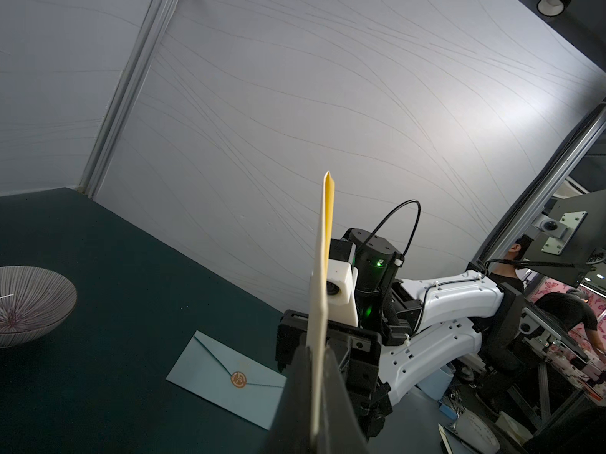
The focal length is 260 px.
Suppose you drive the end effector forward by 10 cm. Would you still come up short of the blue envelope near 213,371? yes
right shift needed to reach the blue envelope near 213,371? no
